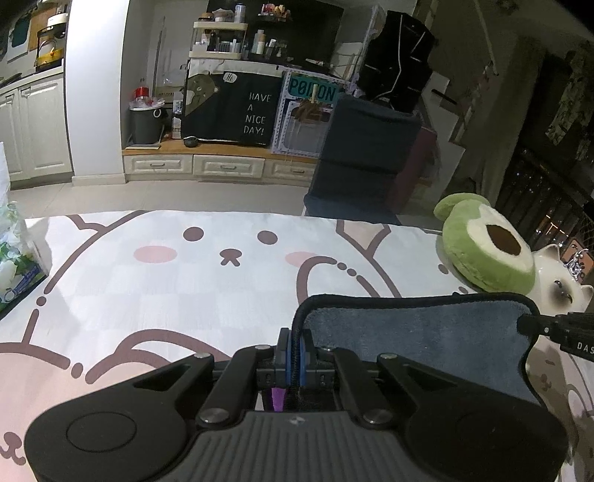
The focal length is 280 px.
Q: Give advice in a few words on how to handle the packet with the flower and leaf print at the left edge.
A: Grip gently, avoid crushing it
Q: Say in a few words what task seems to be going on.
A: Handling a dark grey, black-edged piece
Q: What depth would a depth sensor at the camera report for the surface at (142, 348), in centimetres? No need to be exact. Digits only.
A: 20
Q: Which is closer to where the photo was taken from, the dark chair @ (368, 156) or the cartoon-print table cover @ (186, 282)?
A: cartoon-print table cover
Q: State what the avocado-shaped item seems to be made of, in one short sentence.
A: It seems to be made of soft plush fabric with stuffing inside.
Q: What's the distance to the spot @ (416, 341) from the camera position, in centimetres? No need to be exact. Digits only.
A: 20
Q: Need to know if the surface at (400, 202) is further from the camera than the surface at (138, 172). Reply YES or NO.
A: YES
